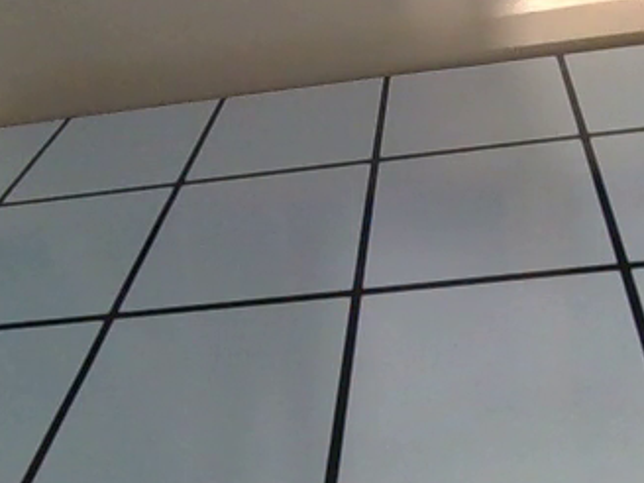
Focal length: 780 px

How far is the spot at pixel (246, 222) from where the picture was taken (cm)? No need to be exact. 36 centimeters.
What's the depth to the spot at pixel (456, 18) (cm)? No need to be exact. 47 centimeters.
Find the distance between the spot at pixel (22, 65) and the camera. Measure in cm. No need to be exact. 53 centimeters.
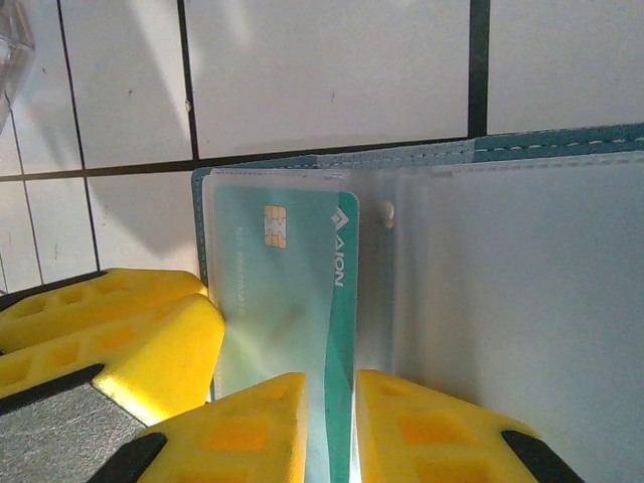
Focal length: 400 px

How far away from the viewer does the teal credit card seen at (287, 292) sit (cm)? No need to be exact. 11 centimeters.
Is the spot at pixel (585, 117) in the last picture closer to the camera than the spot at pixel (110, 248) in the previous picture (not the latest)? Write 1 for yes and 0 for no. 1
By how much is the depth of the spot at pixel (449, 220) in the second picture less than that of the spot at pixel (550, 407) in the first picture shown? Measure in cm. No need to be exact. 15 centimeters.
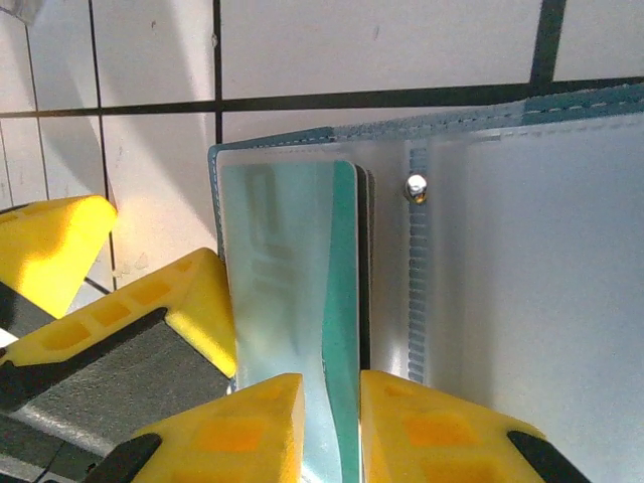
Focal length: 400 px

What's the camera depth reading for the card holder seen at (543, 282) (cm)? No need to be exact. 7 centimeters.
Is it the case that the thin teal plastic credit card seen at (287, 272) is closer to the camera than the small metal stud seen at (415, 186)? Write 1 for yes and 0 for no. 0
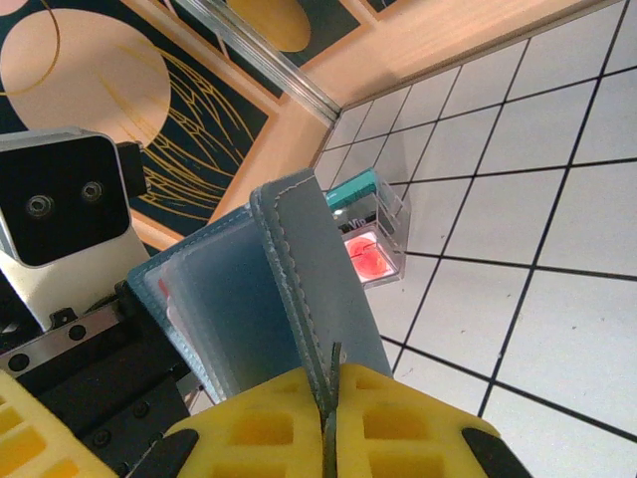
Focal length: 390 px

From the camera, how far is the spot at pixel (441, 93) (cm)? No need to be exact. 56 centimeters.
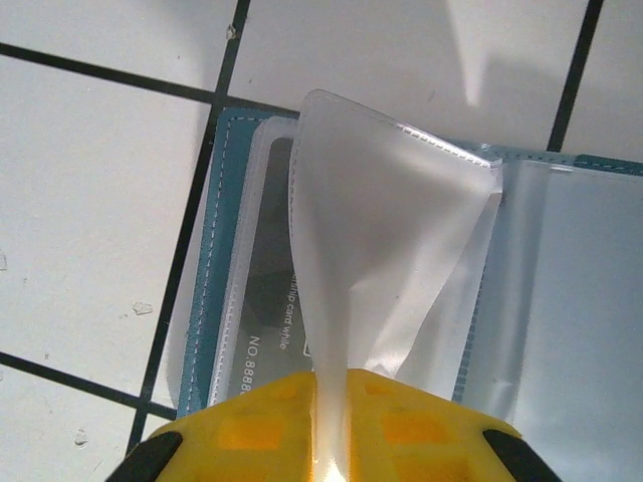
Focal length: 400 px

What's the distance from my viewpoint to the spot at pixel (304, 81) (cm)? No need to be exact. 12 centimeters.
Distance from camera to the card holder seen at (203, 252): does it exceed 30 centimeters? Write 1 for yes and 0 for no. 0
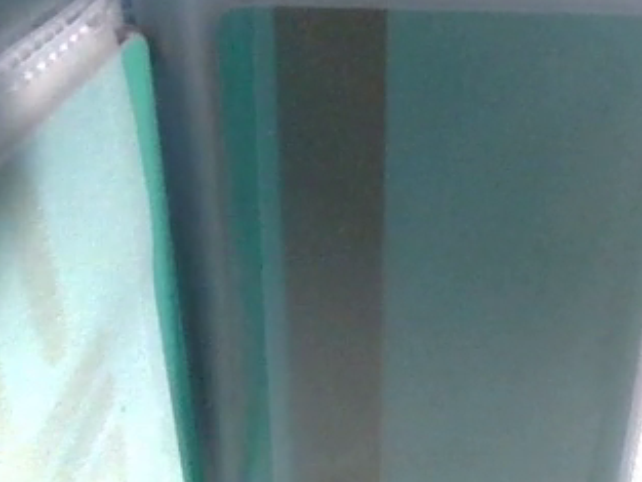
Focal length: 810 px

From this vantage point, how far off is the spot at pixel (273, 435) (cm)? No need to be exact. 10 centimeters.
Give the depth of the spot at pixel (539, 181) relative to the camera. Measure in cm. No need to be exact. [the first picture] 33 centimeters.
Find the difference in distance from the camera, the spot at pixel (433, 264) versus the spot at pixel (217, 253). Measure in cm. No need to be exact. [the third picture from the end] 31 centimeters.
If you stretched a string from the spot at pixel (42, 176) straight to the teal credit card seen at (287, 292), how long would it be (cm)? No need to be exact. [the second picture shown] 22 centimeters.
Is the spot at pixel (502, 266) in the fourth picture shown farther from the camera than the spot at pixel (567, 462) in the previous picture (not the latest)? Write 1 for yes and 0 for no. 1
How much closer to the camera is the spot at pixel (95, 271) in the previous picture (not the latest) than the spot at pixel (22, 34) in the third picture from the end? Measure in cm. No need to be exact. 49 centimeters.
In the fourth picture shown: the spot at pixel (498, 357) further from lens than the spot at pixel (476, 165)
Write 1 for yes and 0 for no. 0
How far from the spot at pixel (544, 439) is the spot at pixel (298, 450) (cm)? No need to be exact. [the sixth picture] 3 centimeters.
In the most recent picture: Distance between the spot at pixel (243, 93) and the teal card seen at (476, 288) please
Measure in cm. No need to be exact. 3 centimeters.
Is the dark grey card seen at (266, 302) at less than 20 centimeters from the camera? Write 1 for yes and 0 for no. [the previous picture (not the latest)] 1
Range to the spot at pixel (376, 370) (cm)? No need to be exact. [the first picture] 26 centimeters.
